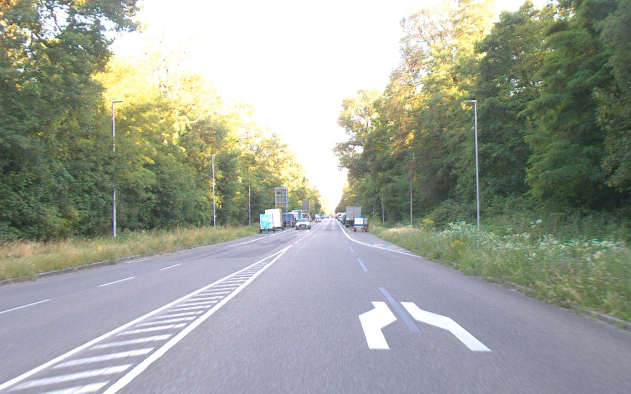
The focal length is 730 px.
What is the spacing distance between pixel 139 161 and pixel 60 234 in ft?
42.3

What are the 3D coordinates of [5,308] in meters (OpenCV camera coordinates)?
(-6.28, 2.15, 15.00)

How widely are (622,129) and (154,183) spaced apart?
3421 cm

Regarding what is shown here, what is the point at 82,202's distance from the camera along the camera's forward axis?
4126 centimetres

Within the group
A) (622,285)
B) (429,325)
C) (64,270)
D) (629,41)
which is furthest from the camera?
(64,270)

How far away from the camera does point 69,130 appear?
41563 millimetres

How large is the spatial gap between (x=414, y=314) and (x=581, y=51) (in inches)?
762

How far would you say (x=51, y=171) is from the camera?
3845cm

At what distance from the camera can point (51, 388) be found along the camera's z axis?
6970 mm

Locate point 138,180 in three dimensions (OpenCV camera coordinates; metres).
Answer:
(-12.23, -1.08, 51.20)

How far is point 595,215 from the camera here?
2977 centimetres

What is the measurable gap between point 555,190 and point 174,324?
2660 centimetres

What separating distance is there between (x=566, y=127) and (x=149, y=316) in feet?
76.1

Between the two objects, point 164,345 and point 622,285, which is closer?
point 164,345

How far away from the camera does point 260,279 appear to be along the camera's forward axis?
19.2 meters

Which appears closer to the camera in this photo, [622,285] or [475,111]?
[622,285]

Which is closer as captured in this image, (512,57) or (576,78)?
(576,78)

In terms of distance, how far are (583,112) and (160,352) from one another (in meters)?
27.4

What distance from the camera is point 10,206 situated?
33.0 metres

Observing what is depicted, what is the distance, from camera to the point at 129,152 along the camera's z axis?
50975 millimetres

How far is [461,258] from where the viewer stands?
990 inches

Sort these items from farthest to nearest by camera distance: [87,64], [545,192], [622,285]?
[545,192] > [87,64] > [622,285]

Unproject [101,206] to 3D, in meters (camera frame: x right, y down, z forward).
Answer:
(-12.64, 0.56, 43.65)
